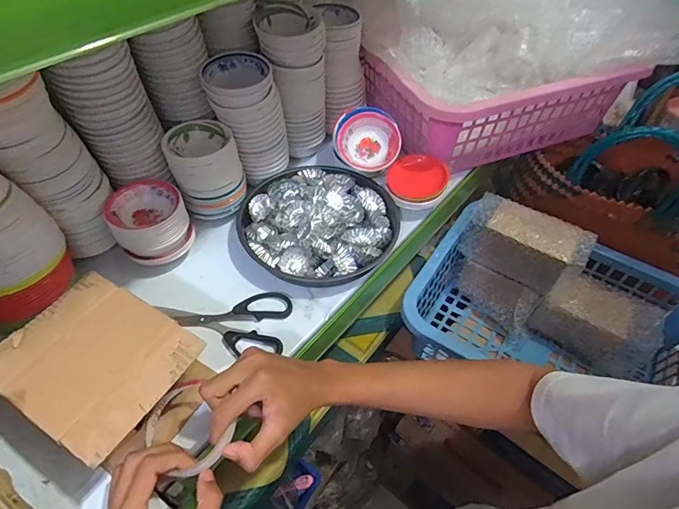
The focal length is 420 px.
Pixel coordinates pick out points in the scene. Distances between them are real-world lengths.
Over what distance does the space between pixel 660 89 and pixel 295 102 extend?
0.624 m

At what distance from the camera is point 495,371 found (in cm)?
43.3

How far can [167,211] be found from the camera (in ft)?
1.731

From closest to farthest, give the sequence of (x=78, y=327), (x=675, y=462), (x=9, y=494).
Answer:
(x=675, y=462)
(x=9, y=494)
(x=78, y=327)

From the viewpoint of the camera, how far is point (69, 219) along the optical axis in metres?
0.489

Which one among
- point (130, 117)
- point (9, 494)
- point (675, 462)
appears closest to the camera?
point (675, 462)

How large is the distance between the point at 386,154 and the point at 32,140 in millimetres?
421

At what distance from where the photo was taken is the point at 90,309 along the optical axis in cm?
41.4

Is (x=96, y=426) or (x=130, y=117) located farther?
(x=130, y=117)

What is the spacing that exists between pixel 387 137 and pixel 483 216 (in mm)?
201

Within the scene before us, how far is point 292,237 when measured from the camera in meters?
0.562

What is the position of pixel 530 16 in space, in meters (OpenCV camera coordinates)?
(0.290, -0.362, 0.633)

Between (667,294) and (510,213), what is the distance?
0.879 feet

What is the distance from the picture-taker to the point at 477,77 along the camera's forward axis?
67.1 centimetres

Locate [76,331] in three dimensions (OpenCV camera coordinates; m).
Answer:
(-0.252, 0.074, 0.400)

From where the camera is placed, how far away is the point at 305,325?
0.498 m

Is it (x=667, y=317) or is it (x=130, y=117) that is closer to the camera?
(x=130, y=117)

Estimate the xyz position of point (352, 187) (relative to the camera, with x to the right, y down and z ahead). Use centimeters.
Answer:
(1.9, -10.0, 62.1)

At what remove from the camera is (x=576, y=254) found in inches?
24.14

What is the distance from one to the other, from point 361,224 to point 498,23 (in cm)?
40.4

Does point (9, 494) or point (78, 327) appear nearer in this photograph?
point (9, 494)

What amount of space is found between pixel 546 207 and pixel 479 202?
0.131m

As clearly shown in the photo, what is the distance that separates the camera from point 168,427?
41.7cm
